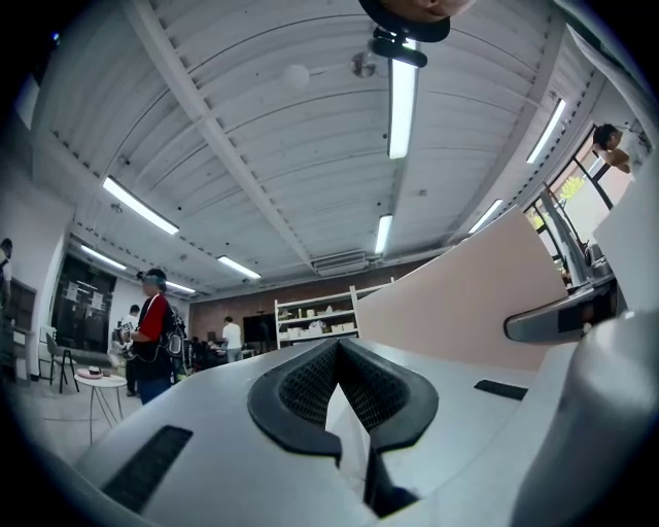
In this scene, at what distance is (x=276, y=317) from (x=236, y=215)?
103.45 inches

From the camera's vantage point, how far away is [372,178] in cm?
204.7

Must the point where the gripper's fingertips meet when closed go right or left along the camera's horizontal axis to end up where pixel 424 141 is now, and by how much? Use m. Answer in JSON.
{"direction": "right", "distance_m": 1.145}

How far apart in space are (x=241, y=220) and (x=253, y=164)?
1111 mm

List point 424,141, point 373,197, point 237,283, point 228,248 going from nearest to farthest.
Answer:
point 424,141 < point 373,197 < point 228,248 < point 237,283

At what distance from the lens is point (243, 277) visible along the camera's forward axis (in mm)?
4060

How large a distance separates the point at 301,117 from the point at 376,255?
3.460 metres

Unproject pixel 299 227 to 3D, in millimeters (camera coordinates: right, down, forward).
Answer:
(-634, -603, 2816)

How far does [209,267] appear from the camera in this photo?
341.1cm

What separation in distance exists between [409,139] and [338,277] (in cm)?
371.5

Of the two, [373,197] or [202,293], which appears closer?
[373,197]

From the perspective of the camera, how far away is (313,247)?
3556 millimetres

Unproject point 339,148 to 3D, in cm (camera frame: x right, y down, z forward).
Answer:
(6.9, -130.2, 158.6)

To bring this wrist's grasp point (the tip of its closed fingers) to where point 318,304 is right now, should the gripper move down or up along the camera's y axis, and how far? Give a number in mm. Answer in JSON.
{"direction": "down", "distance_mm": 1079}

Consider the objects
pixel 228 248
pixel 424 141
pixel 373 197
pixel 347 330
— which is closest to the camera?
pixel 424 141

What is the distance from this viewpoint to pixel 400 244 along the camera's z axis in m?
3.967

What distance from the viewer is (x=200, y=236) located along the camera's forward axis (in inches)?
95.06

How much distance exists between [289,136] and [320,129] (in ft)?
1.092

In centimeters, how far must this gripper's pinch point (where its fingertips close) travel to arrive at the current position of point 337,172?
214.4

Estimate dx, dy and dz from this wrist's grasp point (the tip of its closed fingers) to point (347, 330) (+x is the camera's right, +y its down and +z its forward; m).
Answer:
(0.316, 1.563, 3.262)

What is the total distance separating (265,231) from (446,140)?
3.205 metres

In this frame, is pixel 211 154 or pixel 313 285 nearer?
pixel 211 154

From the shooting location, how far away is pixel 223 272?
3.749 m

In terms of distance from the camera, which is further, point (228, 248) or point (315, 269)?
point (315, 269)

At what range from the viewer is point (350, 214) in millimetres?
2710

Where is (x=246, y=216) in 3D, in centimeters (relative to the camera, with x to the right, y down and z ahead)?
(-141.4, -71.5, 230.3)

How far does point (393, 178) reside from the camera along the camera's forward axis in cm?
208.1
